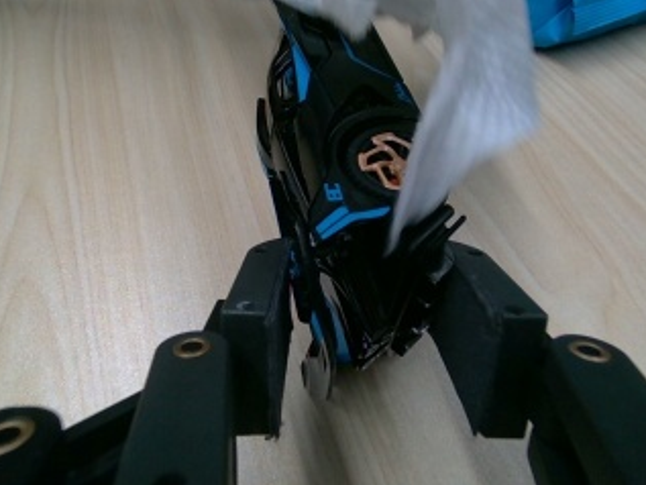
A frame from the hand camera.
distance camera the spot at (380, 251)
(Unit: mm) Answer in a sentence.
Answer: From where the picture was taken, the spot at (380, 251) is about 88 mm away.
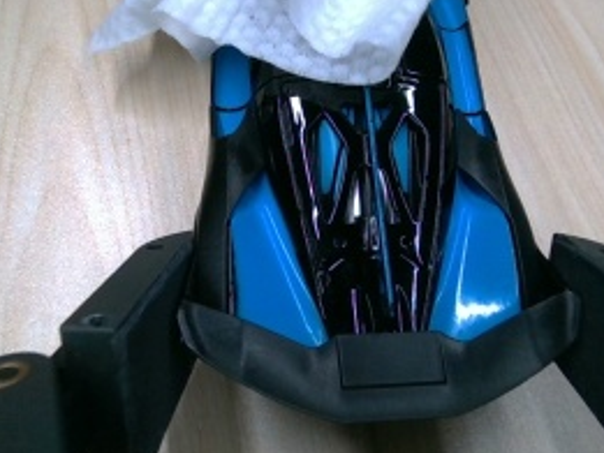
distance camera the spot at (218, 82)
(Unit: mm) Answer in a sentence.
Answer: From where the picture was taken, the spot at (218, 82) is about 95 mm away.
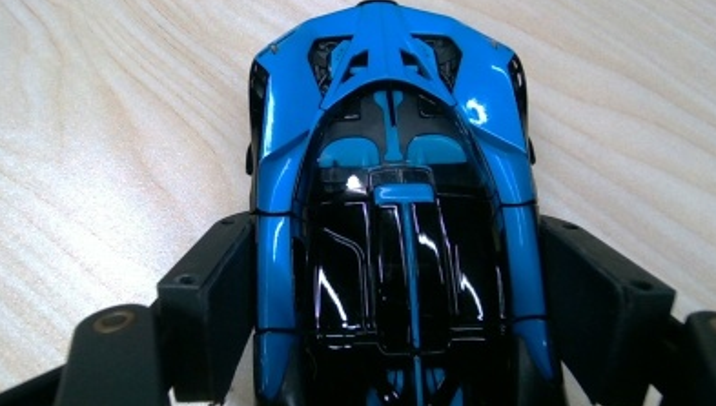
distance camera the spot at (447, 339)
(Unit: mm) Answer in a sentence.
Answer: From where the picture was taken, the spot at (447, 339) is about 71 mm away.
